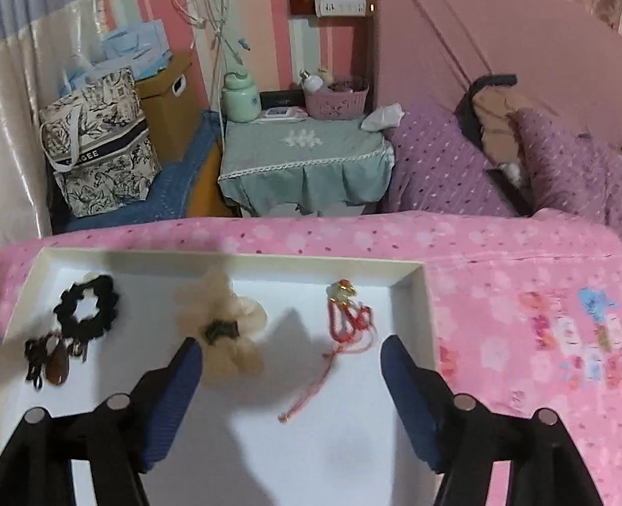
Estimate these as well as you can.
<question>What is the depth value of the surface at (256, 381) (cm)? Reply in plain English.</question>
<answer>The surface at (256, 381) sits 18.8cm from the camera.</answer>
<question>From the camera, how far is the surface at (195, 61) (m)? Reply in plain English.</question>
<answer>The distance from the camera to the surface at (195, 61) is 0.796m.</answer>
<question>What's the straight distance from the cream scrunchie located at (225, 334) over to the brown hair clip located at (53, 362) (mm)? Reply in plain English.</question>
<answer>From the cream scrunchie located at (225, 334) to the brown hair clip located at (53, 362) it is 152mm.</answer>
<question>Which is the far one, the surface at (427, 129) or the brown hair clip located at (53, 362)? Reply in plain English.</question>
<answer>Comparing how far the surface at (427, 129) and the brown hair clip located at (53, 362) are from the camera, the farther is the surface at (427, 129).</answer>
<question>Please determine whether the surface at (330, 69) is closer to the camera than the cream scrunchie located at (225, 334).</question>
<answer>No</answer>
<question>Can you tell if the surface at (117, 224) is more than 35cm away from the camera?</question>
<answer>Yes</answer>
